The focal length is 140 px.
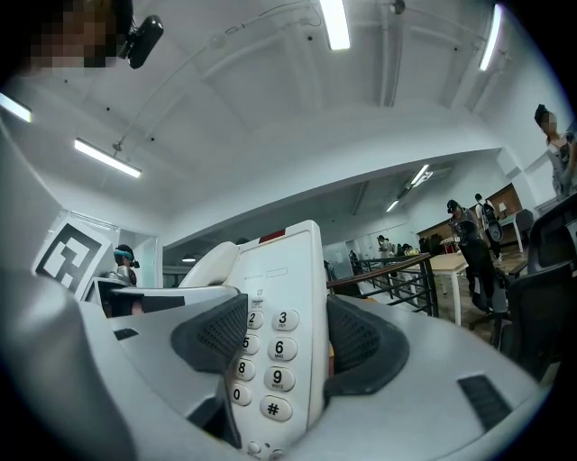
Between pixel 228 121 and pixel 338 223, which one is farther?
pixel 338 223

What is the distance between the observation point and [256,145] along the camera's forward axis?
2.256 metres

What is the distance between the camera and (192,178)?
2755mm

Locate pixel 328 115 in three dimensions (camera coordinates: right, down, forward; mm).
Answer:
(699, -1929, 1901)

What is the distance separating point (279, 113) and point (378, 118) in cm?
165.4

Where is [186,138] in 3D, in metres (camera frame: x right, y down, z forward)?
(-1.937, -1.715, 1.962)

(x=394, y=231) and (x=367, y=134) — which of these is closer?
(x=367, y=134)

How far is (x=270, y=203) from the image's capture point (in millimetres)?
1849

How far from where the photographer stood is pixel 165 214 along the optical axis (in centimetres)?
274.9

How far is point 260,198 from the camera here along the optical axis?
1.927 m

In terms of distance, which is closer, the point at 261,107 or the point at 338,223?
the point at 261,107

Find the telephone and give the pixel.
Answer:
(287, 269)

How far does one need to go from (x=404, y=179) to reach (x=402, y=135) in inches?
137.47

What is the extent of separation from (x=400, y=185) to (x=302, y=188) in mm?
4930

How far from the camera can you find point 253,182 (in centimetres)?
206.5

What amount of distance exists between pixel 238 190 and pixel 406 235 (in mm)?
7196

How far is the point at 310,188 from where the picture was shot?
5.575ft

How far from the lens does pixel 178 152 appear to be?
2145mm
